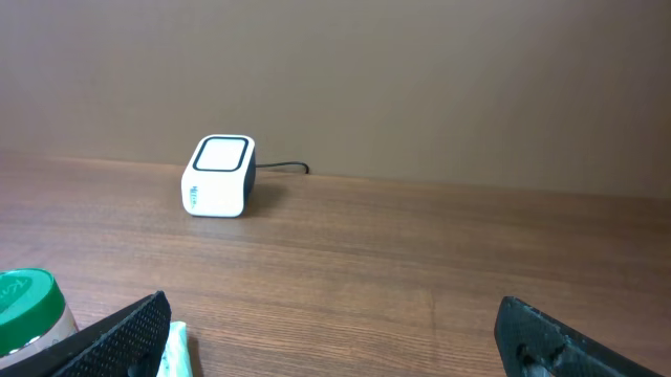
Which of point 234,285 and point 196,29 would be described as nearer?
point 234,285

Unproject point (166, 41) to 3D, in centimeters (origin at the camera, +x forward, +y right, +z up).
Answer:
(57.3, -28.2, 24.8)

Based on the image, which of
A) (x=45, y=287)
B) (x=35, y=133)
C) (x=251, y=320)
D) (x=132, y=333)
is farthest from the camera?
(x=35, y=133)

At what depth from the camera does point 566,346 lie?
67 mm

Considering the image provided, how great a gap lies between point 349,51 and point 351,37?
0.022 metres

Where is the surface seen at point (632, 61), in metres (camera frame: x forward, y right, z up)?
(0.501, 0.446, 0.187)

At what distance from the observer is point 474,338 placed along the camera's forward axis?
31.2 cm

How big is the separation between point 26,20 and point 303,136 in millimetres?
518

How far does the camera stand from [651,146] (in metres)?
0.549

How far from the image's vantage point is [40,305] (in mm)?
220

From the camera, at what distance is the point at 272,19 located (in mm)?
537

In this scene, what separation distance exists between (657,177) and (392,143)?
0.449 metres

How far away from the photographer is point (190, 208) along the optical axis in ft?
1.600

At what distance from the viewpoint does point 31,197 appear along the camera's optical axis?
53.6cm

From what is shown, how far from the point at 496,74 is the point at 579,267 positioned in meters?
0.304

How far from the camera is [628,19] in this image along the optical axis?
47.8cm

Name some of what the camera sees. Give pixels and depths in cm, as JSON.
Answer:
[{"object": "scanner", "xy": [219, 175], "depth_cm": 48.0}]

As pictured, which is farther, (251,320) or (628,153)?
(628,153)
